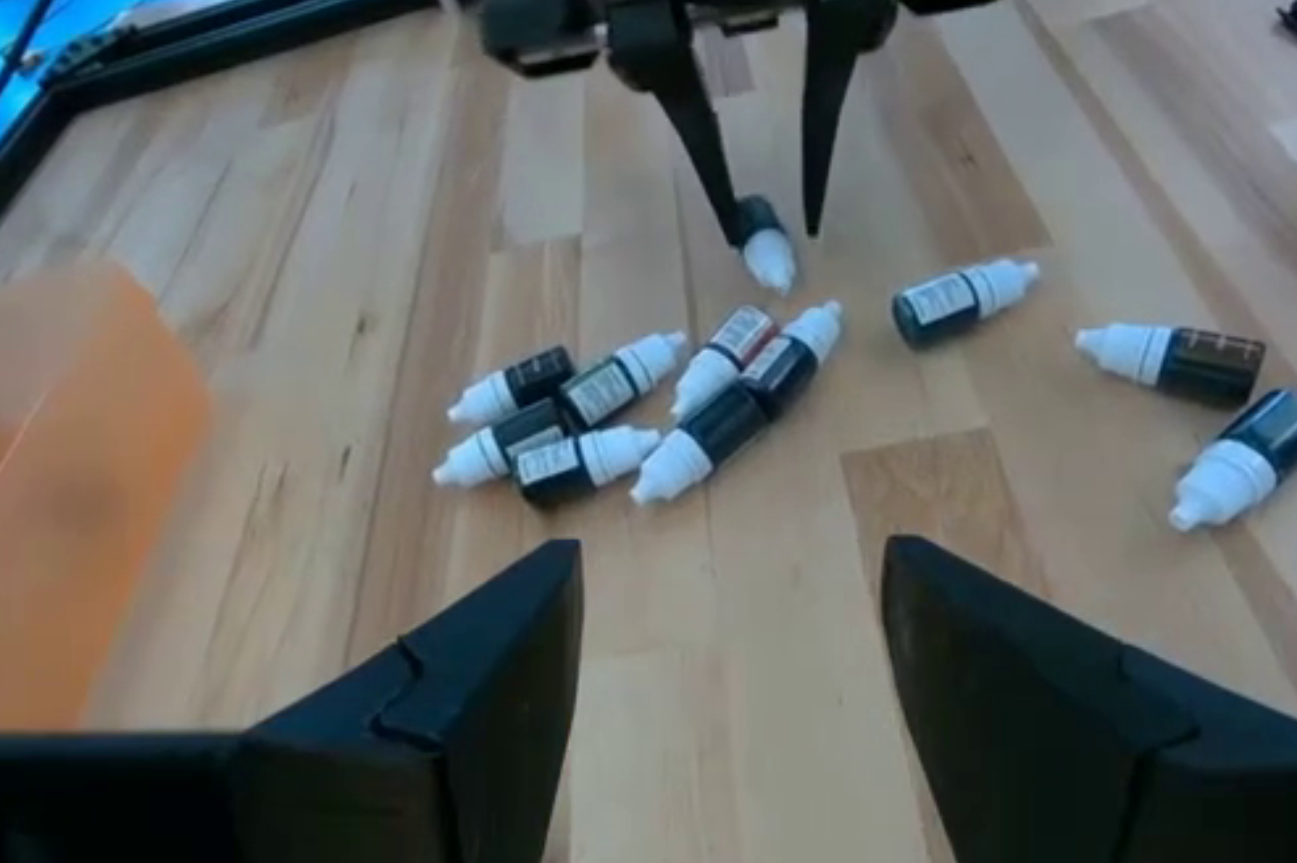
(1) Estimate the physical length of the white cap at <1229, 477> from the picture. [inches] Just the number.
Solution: 1.1
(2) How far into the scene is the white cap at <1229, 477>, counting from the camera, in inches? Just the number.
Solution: 8.5
